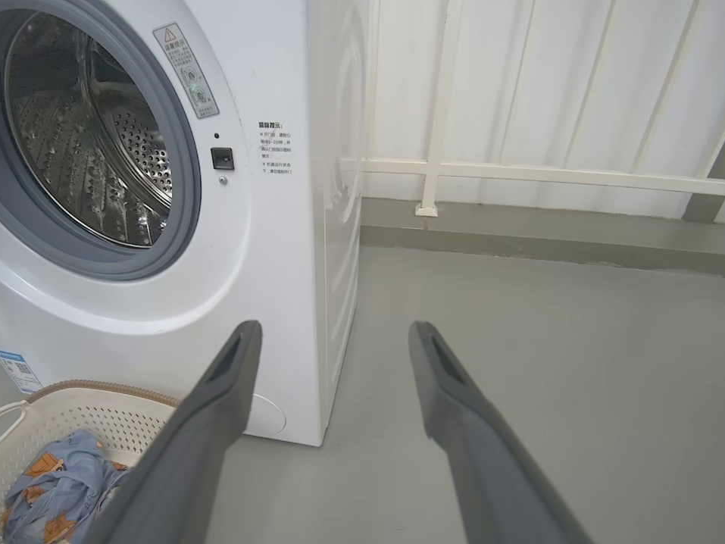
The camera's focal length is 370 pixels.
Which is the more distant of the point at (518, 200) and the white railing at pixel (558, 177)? the point at (518, 200)
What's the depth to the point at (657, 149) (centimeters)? 110.3 cm
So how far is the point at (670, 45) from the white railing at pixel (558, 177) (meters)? 0.392 m
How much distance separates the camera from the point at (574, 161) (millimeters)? 1114 mm
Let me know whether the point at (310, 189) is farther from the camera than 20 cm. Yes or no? yes
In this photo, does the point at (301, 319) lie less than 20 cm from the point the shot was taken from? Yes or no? no
